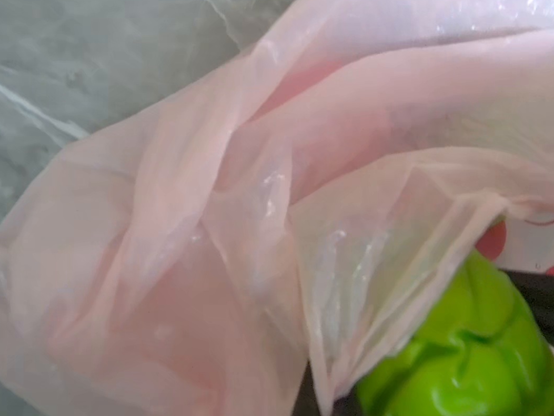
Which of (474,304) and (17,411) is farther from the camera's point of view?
(17,411)

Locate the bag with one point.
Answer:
(205, 250)

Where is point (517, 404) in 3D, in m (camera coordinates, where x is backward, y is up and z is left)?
(-0.084, -0.046, -0.060)

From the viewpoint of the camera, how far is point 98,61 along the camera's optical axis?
0.19 metres

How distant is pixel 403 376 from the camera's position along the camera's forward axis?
0.09 meters

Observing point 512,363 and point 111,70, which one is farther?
point 111,70

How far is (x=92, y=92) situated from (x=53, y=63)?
0.071 feet

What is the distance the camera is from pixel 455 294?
90 mm

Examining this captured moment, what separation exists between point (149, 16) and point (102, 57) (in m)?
0.04

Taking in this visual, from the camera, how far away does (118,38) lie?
0.20 meters

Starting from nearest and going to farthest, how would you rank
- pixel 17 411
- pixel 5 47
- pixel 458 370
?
1. pixel 458 370
2. pixel 17 411
3. pixel 5 47

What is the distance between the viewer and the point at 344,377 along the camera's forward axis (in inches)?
3.12

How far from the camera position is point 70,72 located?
0.621 feet

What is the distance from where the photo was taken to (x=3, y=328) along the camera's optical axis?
163 millimetres

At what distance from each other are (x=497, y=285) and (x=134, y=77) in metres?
0.19

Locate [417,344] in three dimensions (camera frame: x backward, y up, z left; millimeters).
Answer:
(-86, -31, -35)

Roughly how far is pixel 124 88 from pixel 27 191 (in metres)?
0.06

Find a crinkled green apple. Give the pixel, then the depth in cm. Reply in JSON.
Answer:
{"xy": [466, 375], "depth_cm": 8.4}

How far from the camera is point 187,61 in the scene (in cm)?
20.5
